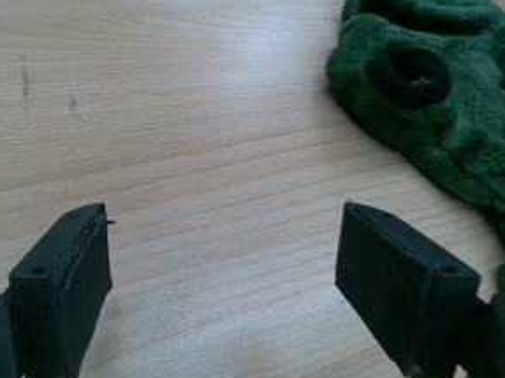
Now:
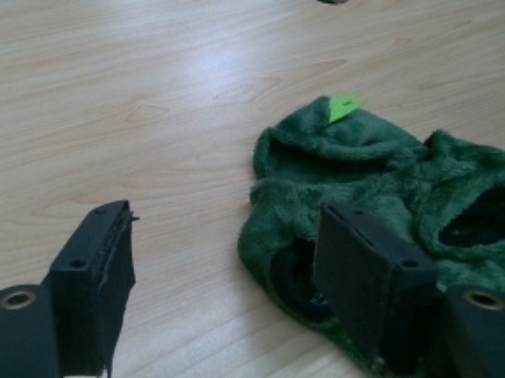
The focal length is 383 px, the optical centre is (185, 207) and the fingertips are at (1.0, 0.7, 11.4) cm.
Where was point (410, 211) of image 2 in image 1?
[502, 70]
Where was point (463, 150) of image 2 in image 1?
out of view
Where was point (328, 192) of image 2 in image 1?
[420, 37]
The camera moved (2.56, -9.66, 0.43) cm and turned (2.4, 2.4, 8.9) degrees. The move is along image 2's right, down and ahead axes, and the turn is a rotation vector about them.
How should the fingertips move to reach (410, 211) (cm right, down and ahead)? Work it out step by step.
Match in image 1: (502, 70)
Lens distortion: small
Without the rotation = (502, 70) rotated by (-2.4, -2.4, -8.9) degrees = (449, 48)
Shift in y = 48 − 211 = -163 px
Pixels from centre = 48 − 207 = -159 px
Depth = (focal length × move down − pixels from centre × move ahead) ÷ shift = (383 × (-9.66) − (-159) × 0.43) ÷ (-163) = (-3699.78 − (-68.37)) ÷ (-163) = -3631.41 ÷ (-163) = 22.3 cm
Right of the camera = (x − centre x) × depth ÷ focal length = (410 − 185) × 22.3 ÷ 383 = 13.1 cm
Down from the camera = (y − centre y) × depth ÷ focal length = (211 − 207) × 22.3 ÷ 383 = 0.2 cm
Offset = (right, down, depth) − fingertips = (13.1, 0.2, 22.3) − (1.0, 0.7, 11.4) = (12.1, -0.5, 10.9) cm
Between the fingers? no
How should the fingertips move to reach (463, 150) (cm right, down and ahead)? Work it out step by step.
Match in image 1: out of view, so can't triangulate
Estimated depth ≈ 22.9 cm
Right of the camera ≈ 16.8 cm
Down from the camera ≈ -3.5 cm
Offset = (right, down, depth) − fingertips = (16.8, -3.5, 22.9) − (1.0, 0.7, 11.4) = (15.8, -4.2, 11.5) cm
Between the fingers? no
